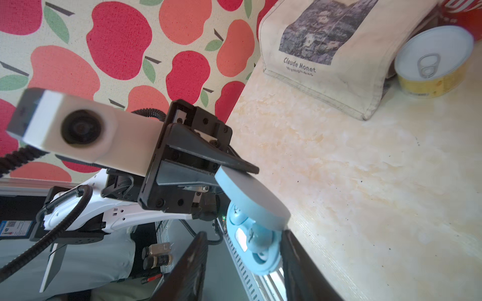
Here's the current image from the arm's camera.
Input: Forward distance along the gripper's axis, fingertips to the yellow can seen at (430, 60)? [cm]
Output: The yellow can seen at (430, 60): 20.2 centimeters.
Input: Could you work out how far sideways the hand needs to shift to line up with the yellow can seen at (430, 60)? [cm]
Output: Roughly 26.5 centimeters to the right for the yellow can seen at (430, 60).
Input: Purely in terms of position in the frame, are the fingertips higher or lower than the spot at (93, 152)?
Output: The fingertips are lower in the frame.
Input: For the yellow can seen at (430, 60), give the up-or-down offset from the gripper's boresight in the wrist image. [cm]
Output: 8.2 centimeters up relative to the gripper axis.
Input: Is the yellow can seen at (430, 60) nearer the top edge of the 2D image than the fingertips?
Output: Yes.
